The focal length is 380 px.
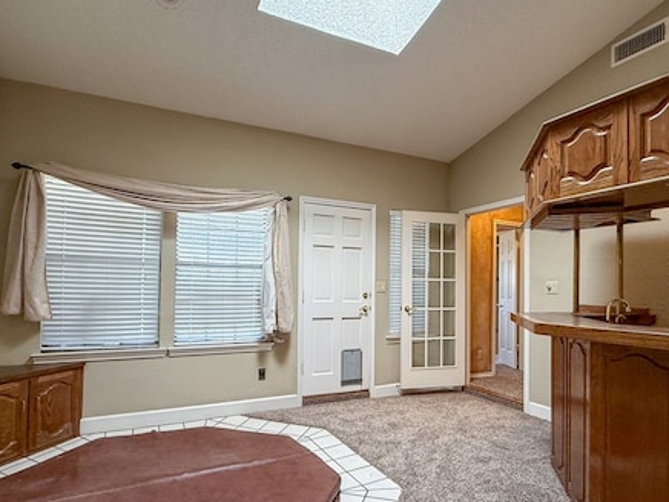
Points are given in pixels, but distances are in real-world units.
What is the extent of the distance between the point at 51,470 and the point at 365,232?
3.31 meters

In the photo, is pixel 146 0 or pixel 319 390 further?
pixel 319 390

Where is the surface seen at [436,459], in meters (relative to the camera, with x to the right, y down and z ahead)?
(0.69, 1.45, 2.52)

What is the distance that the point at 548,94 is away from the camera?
365 cm

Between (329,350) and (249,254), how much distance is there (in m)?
1.30

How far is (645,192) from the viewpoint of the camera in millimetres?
1923

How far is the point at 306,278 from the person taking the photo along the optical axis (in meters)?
3.87

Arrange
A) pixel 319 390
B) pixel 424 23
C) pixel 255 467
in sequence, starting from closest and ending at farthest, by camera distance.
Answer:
pixel 255 467 < pixel 424 23 < pixel 319 390

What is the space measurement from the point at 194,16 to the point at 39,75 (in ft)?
4.55

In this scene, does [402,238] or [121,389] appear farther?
[402,238]

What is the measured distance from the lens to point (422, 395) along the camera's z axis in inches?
165

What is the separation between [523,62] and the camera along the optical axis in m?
3.31

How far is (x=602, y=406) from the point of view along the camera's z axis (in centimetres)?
180

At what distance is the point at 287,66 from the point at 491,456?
3279 millimetres

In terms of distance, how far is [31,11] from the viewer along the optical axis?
2.48m

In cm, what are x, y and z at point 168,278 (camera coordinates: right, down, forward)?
(-148, 26, 329)

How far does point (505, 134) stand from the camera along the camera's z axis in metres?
4.07

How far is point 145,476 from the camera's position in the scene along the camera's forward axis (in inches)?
83.1

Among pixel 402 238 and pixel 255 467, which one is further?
pixel 402 238

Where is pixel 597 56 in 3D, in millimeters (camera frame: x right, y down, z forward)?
(2088, -1526, 3255)

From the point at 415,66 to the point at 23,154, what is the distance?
124 inches

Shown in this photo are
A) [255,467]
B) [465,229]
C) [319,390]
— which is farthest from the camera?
[465,229]

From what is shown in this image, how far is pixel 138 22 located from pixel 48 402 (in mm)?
2711
